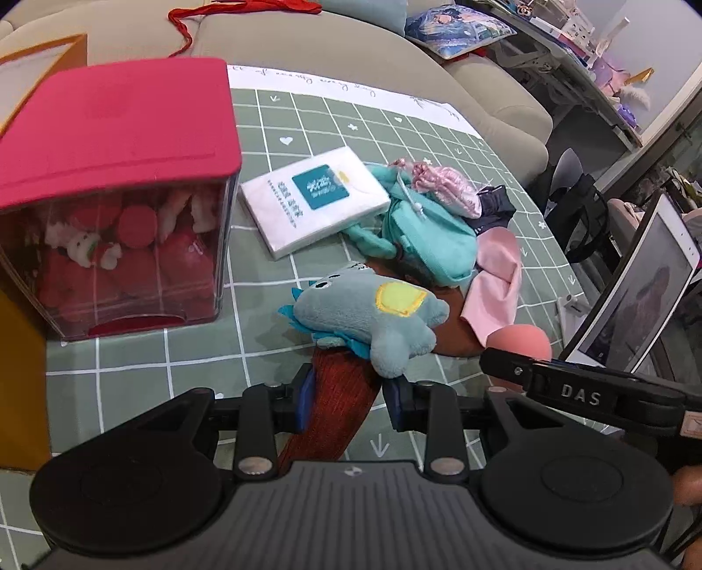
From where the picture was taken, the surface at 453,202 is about 27.3 centimeters away.
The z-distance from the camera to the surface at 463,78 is 79.4 centimeters.
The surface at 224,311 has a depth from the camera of 19.6 centimeters.
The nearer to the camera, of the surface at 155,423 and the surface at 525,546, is the surface at 525,546.
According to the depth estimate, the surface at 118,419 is 13.7 centimeters from the camera.
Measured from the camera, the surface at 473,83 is 77.8 centimeters away.
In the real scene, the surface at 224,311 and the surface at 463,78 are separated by 98.3 centimeters, point to point.
